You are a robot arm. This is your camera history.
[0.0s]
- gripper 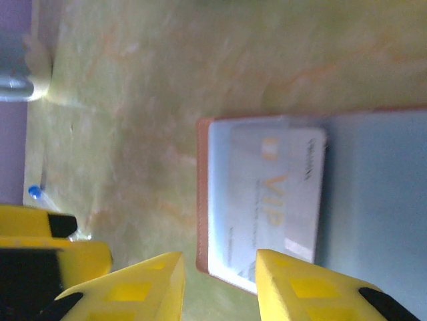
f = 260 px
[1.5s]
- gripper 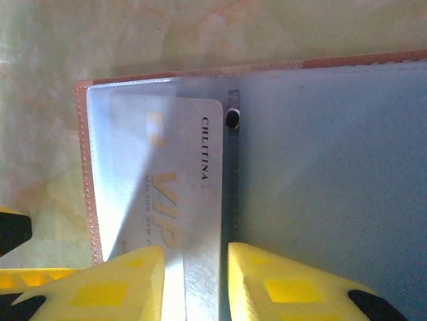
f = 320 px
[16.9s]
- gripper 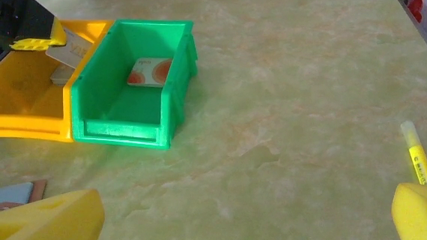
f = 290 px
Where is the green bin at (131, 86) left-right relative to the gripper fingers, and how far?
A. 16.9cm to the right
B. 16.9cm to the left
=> B.
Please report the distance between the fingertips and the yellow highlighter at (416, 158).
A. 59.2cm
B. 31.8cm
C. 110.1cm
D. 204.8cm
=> B.
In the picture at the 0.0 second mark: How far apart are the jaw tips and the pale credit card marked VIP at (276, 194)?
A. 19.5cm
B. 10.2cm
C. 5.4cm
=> C.
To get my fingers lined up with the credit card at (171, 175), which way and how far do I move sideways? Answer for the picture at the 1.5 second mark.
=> 0.8cm to the left
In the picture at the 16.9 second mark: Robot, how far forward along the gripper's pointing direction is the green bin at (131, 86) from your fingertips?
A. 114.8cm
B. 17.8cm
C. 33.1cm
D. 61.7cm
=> C.
